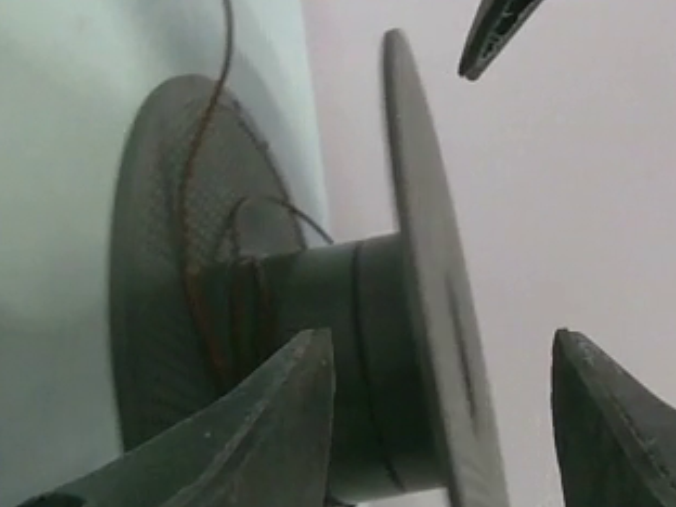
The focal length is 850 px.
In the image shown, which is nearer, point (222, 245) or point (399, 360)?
point (399, 360)

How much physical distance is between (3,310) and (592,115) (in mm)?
348

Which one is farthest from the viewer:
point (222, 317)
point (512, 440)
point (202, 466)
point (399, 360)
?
point (512, 440)

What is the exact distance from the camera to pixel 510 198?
428 mm

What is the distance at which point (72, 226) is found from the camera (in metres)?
0.177

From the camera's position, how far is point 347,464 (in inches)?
8.65

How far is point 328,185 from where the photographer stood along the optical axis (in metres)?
0.449

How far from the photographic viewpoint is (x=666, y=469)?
0.081 metres

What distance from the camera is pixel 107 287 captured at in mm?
187

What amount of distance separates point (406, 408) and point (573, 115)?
26.8cm

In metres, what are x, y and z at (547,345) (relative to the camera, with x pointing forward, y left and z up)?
(0.405, -0.102, -0.045)

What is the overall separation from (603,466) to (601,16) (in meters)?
0.395

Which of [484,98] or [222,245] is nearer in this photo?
[222,245]

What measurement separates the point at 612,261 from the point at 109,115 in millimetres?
279

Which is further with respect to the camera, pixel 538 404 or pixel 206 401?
pixel 538 404

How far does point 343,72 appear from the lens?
467 millimetres

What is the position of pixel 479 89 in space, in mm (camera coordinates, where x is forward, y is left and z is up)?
(447, -76, 87)

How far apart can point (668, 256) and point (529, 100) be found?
0.359ft

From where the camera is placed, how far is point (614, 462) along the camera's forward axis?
9.1 cm

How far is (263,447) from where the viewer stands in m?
0.097

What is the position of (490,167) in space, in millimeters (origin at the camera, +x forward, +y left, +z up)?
(435, -80, 44)

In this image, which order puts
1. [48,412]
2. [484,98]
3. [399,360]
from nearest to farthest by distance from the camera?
[48,412]
[399,360]
[484,98]

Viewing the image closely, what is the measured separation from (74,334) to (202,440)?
8.1 centimetres
